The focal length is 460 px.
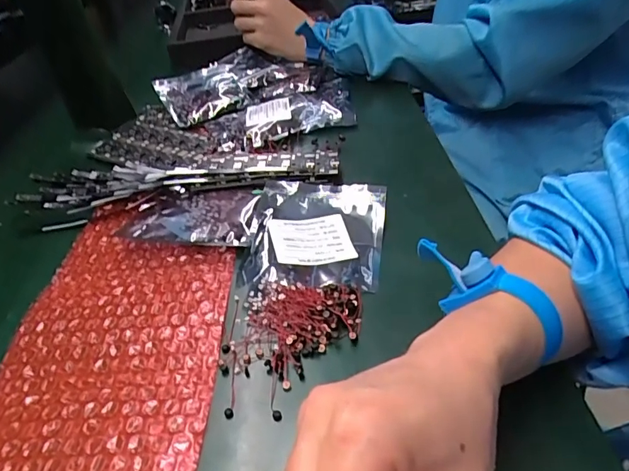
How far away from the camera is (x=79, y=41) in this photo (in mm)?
495

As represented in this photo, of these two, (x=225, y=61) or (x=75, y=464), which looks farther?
(x=225, y=61)

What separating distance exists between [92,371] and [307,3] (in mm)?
856

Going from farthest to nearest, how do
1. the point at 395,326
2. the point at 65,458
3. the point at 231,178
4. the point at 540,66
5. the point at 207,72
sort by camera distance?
1. the point at 207,72
2. the point at 540,66
3. the point at 231,178
4. the point at 395,326
5. the point at 65,458

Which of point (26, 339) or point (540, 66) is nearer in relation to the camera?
point (26, 339)

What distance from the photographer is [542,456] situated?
0.219 metres

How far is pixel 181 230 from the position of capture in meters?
0.365

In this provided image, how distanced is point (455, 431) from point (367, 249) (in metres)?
0.200

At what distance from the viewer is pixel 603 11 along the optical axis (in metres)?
0.514

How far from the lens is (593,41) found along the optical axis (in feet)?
1.810

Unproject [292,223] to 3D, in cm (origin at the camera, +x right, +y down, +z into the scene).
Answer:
(-1.7, -0.9, 35.0)

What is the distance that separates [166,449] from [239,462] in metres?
0.038

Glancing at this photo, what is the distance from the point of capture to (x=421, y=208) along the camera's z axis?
37.3 cm

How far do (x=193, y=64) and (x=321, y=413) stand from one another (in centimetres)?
63.0

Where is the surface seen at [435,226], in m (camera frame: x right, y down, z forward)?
(0.094, -0.007, 0.355)

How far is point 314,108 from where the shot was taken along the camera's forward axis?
0.492 m

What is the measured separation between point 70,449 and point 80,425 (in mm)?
14

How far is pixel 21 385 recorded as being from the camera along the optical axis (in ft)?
0.900

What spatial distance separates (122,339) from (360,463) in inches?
8.41

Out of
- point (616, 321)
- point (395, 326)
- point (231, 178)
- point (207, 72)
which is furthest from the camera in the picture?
point (207, 72)

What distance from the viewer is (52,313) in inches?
12.26

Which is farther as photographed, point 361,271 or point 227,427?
point 361,271

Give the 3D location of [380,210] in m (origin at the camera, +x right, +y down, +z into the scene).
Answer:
(0.052, -0.020, 0.357)
